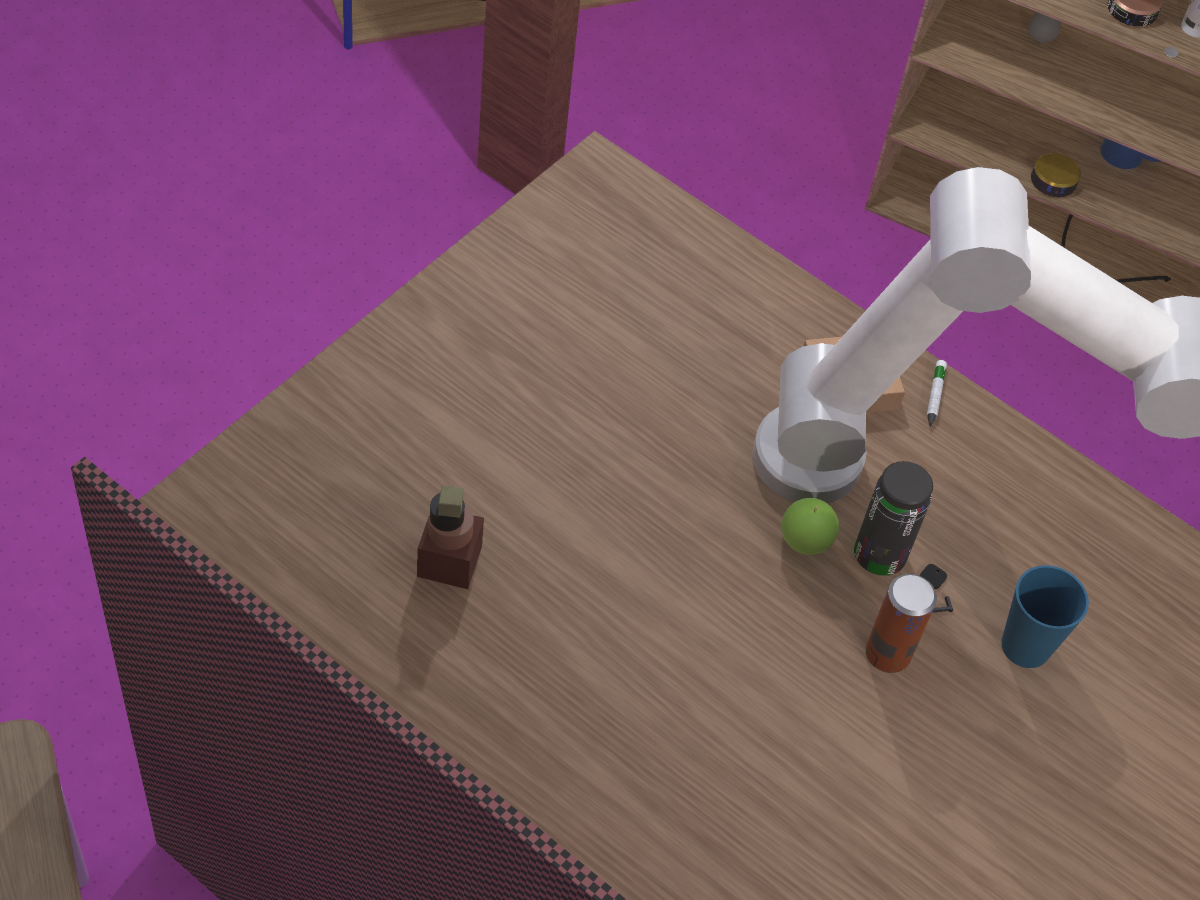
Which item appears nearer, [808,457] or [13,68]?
[808,457]

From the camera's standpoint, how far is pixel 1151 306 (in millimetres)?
2033

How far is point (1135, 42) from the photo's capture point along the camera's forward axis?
324.4 centimetres

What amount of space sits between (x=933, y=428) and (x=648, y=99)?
1665mm

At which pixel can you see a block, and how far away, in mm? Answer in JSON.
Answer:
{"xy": [450, 501], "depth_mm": 2136}

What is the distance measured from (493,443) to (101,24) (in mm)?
1960

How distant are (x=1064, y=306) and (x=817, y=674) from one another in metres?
0.50

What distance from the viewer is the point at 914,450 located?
240.1 centimetres

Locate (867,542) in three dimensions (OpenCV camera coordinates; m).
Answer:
(0.306, 0.106, 2.252)

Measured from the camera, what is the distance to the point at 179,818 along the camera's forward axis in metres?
2.74

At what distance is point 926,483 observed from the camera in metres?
2.18

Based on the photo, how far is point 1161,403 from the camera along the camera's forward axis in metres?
2.02

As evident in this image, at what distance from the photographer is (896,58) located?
404.6cm

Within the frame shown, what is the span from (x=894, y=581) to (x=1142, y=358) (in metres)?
0.35

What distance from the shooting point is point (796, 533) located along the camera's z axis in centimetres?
225.9

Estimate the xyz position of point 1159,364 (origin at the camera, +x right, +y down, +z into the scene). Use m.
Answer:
(0.573, -0.088, 2.015)

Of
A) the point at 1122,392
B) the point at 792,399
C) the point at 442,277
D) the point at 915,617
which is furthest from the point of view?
the point at 1122,392

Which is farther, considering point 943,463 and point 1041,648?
point 943,463

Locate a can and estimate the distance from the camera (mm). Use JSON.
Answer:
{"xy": [900, 623], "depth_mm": 2127}
